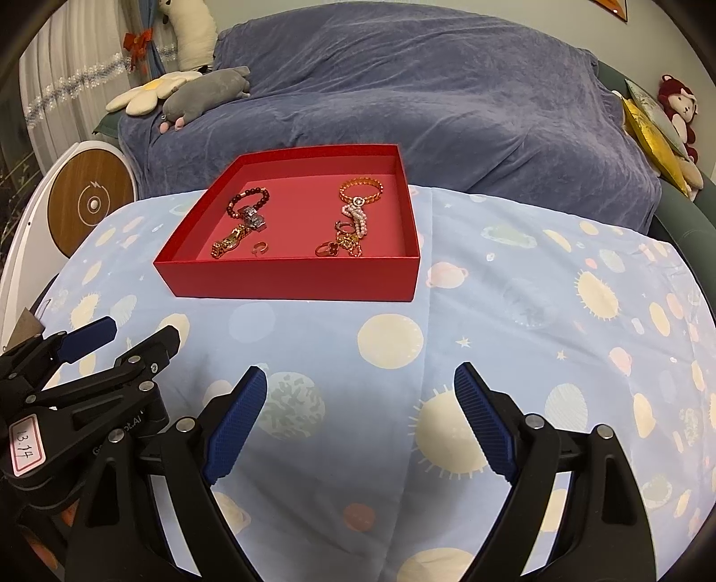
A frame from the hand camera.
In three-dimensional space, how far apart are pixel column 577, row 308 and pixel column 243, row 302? 32.2 centimetres.
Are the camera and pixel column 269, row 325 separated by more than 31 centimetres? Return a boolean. False
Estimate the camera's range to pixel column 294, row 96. 84.2 centimetres.
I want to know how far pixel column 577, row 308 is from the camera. 21.0 centimetres.
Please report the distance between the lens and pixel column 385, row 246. 27.2 centimetres.
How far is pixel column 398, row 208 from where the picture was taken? 31.6 centimetres.
